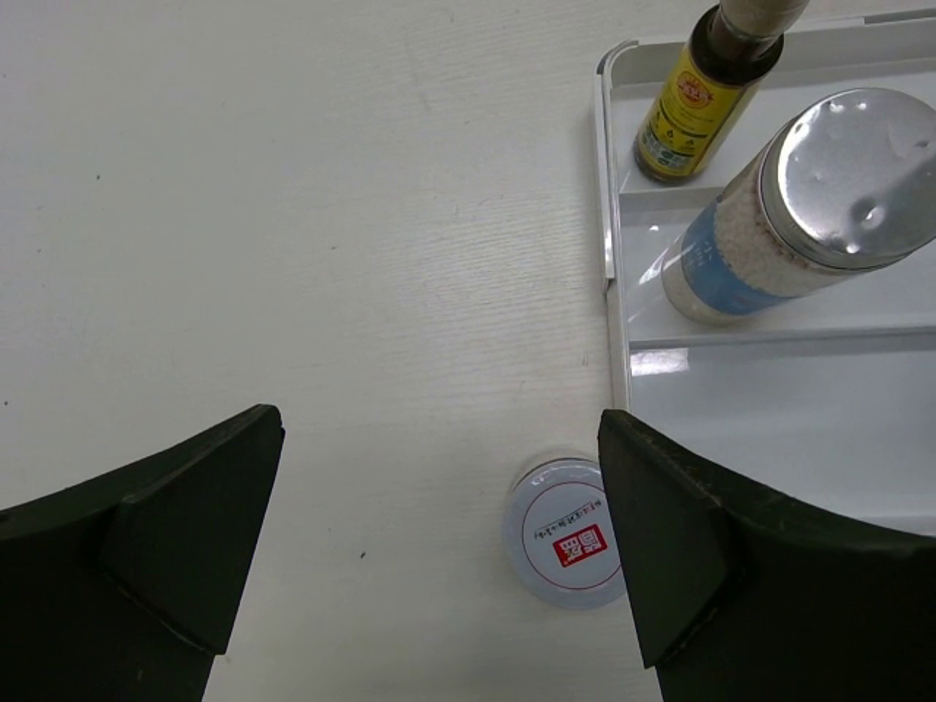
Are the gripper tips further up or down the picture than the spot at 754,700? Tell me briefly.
In the picture, the gripper tips appear further up.

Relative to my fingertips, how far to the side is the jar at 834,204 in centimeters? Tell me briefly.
For the jar at 834,204: 12.6 cm right.

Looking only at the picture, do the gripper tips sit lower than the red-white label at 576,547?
No.

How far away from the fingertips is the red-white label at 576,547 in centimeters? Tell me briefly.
Something like 12.2 cm.

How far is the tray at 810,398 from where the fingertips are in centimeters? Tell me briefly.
Estimated at 26.6 cm.

